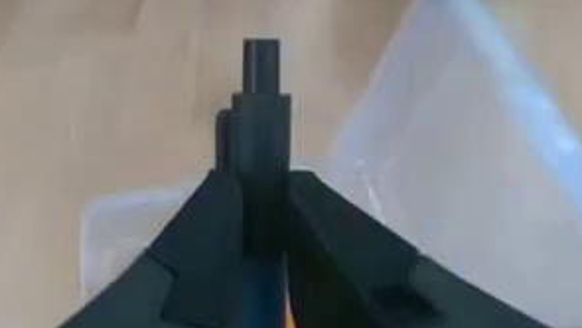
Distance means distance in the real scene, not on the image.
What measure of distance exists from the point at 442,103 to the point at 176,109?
164mm

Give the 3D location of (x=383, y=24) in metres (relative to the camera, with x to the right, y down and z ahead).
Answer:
(0.063, -0.096, 0.447)

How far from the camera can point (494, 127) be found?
392 mm

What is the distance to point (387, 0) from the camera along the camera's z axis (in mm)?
463

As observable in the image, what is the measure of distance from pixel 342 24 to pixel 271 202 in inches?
14.28

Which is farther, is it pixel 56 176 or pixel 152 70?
pixel 152 70

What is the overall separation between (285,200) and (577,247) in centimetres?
28.9

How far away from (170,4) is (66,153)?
146mm

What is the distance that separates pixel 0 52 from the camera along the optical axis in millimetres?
423

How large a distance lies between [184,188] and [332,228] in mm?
282

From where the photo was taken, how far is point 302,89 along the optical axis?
410 mm

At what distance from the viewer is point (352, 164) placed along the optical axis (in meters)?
0.37

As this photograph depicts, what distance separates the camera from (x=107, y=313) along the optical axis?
6.1cm

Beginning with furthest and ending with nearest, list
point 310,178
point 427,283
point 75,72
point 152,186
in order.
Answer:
point 75,72 → point 152,186 → point 310,178 → point 427,283

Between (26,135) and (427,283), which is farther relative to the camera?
(26,135)

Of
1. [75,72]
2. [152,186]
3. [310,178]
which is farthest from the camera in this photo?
[75,72]

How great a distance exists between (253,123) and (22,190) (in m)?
0.30

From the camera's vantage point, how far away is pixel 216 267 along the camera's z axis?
0.07m

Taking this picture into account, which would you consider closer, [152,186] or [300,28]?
[152,186]

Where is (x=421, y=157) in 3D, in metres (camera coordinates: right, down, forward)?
(0.073, -0.005, 0.379)

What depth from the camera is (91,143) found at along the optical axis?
377mm

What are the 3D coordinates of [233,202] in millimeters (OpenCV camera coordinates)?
(-8, 5, 90)

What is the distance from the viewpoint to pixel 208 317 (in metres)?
0.06
